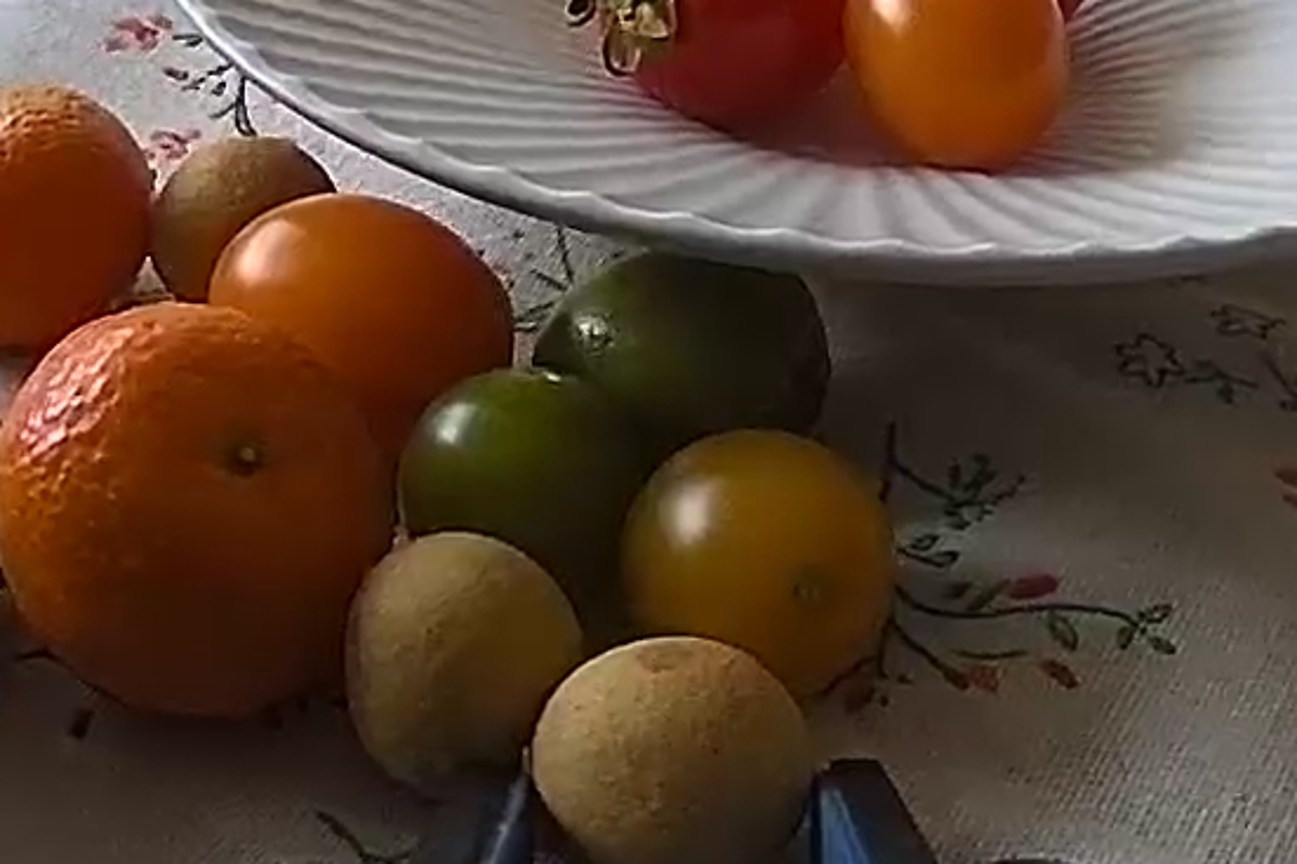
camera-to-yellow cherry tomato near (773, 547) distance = 170 millimetres
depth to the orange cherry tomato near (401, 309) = 193 millimetres
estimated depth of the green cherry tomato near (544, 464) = 180 millimetres
